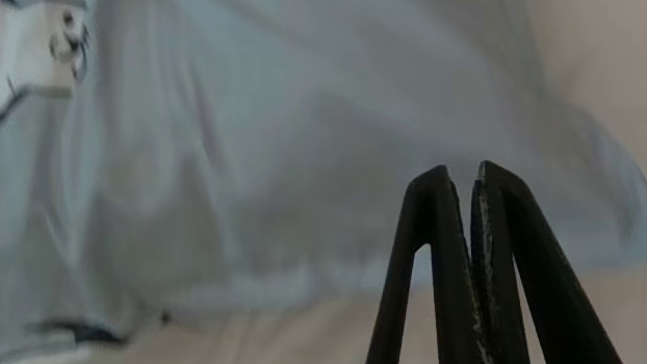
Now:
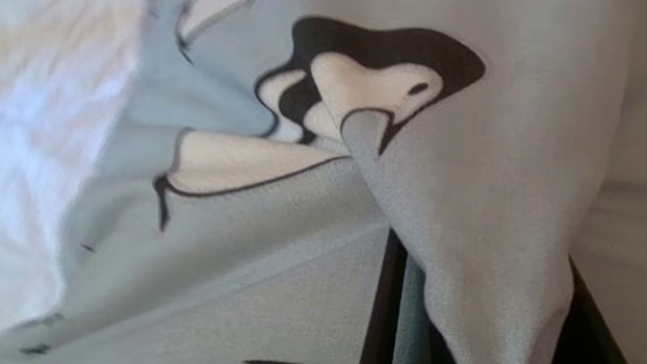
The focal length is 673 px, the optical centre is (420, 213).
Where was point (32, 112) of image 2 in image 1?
out of view
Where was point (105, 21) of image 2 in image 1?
out of view
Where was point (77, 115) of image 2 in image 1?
out of view
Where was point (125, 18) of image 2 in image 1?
out of view
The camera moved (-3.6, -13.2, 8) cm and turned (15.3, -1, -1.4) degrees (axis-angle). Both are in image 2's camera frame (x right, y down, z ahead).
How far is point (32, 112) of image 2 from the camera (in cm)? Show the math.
Match in image 1: out of view, so can't triangulate
Depth ≈ 60.6 cm
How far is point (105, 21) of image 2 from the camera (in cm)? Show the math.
Match in image 1: out of view, so can't triangulate
Depth ≈ 68.9 cm
